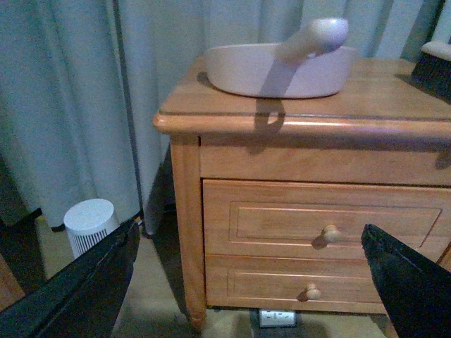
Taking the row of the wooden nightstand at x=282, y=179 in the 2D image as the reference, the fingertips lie below it.
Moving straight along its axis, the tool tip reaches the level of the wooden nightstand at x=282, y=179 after 23.3 cm.
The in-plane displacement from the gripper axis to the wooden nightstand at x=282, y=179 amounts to 6.6 cm right and 12.0 cm down.
